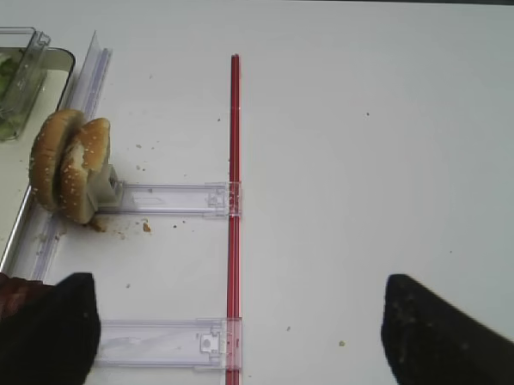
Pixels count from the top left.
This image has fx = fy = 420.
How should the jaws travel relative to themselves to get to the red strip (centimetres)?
0.6 centimeters left / 17.1 centimeters down / 14.3 centimeters forward
